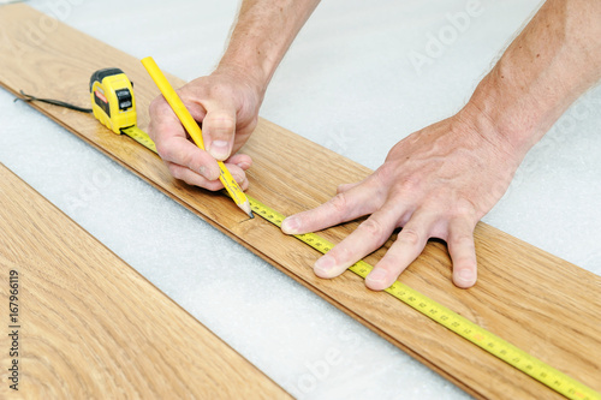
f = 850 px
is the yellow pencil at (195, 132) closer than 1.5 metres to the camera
Yes
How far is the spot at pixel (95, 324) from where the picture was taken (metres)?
0.597 metres, roughly.
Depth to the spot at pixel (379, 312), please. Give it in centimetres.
Depth: 61.2 centimetres.
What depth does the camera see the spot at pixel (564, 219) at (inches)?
29.5 inches.
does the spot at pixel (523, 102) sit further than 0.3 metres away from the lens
Yes
